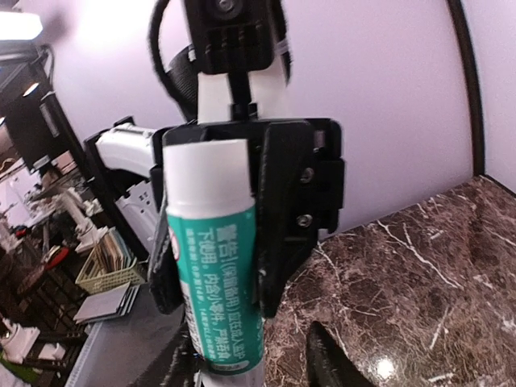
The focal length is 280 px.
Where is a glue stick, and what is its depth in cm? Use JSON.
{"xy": [210, 210], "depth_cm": 6.1}
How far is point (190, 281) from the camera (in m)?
0.067
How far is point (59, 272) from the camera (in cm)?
230.5
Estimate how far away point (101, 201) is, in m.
0.665
